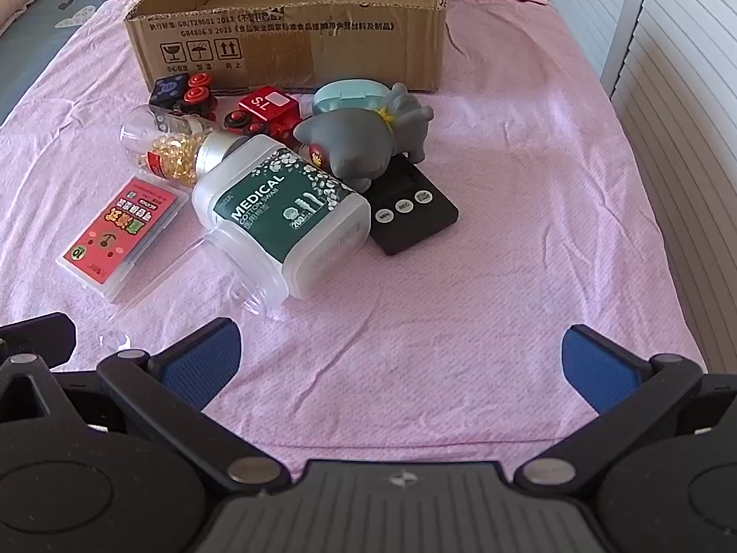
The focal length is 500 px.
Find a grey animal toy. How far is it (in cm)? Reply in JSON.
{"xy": [354, 145], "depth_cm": 27.7}
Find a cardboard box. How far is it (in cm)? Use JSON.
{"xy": [257, 17], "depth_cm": 33.5}
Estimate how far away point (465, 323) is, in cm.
25.9
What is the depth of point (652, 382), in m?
0.077
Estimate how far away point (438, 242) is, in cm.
29.4
